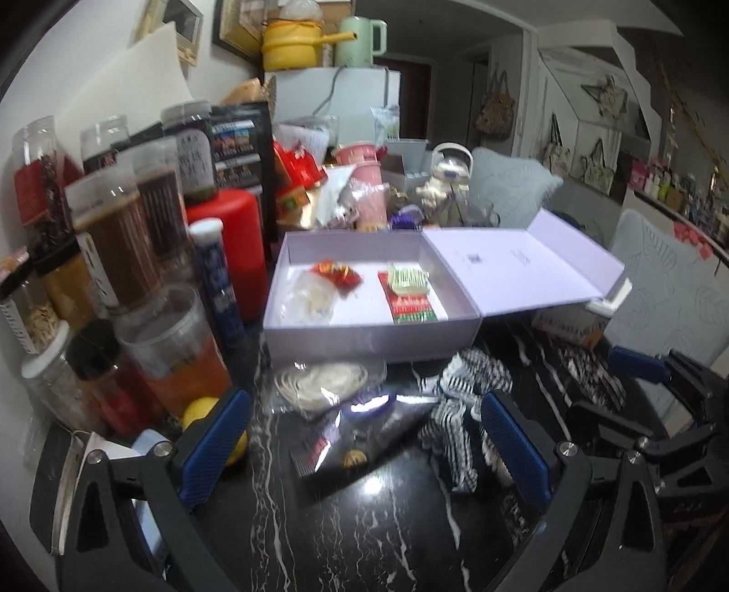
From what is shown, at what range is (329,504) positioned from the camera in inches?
6.98

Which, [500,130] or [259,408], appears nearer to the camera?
[259,408]

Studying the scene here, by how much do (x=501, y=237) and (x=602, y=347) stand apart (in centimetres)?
25.7

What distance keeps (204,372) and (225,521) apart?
4.99 inches

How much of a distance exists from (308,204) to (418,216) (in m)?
0.20

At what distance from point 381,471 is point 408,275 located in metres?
0.27

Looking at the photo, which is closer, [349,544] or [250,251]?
[349,544]

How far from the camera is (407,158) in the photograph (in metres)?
0.66

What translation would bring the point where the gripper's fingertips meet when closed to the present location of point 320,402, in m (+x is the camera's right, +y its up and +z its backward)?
(-0.036, -0.045, -0.096)

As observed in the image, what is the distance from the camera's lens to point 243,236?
280mm

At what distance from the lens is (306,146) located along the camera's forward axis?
0.52 m

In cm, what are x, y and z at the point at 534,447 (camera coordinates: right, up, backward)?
(5.2, -4.3, -6.6)

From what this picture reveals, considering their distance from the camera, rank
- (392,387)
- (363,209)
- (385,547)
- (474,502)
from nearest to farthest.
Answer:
(385,547) → (474,502) → (392,387) → (363,209)

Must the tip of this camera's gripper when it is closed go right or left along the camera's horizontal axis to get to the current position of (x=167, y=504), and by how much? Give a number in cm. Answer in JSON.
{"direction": "left", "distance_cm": 4.6}

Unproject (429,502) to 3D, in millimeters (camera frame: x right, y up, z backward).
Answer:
(53, -155, -180)

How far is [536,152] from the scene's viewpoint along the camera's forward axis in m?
1.55

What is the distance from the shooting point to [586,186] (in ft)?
5.30

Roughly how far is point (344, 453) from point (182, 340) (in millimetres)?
146

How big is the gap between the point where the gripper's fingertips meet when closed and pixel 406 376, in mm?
165

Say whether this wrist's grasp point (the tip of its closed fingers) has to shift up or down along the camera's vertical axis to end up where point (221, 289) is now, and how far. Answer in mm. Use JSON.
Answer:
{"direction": "up", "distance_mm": 54}

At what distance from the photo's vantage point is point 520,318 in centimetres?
36.9

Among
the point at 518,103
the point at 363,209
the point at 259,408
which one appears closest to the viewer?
the point at 259,408

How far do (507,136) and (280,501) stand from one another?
2467 mm

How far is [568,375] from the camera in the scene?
0.28m

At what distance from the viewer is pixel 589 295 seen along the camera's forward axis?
293 millimetres

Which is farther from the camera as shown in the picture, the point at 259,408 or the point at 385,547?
the point at 259,408

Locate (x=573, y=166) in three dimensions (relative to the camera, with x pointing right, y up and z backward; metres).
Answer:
(1.771, 1.188, -1.626)
